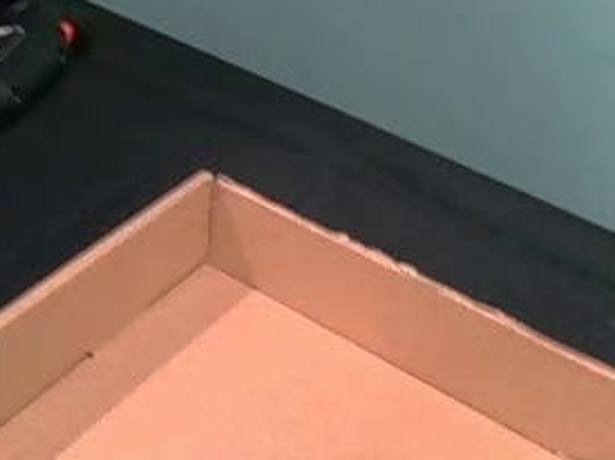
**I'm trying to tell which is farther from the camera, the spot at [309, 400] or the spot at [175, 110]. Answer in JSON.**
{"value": "spot at [175, 110]"}

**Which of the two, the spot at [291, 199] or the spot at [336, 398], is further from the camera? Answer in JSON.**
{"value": "spot at [291, 199]"}

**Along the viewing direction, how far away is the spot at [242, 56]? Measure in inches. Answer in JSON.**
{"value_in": 32.9}

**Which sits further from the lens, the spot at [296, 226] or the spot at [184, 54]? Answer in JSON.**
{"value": "spot at [184, 54]"}

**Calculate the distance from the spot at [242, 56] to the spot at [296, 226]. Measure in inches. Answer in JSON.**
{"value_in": 21.9}

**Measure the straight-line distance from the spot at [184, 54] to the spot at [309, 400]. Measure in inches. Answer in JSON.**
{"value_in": 9.3}

